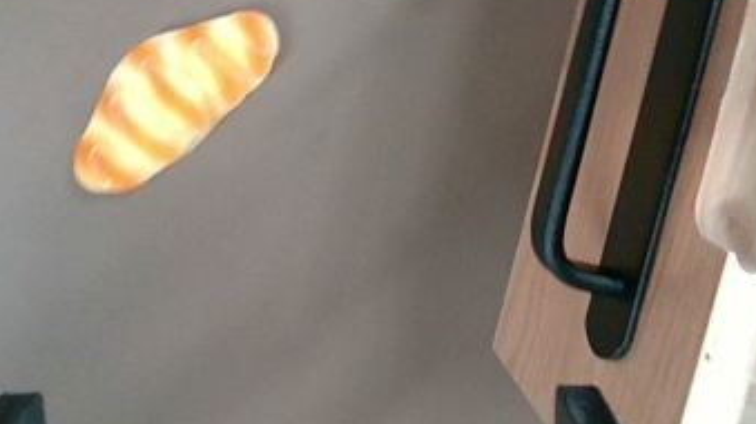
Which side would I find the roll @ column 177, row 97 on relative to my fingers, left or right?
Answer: Left.
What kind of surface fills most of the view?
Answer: A plain grey-brown surface
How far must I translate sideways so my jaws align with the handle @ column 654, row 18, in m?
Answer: Right 0.114m.
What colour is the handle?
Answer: Black
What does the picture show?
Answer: A bread-like object with golden stripes lies on a plain surface, near a wooden panel with a black handle, with dark gripper tips at the bottom edge.
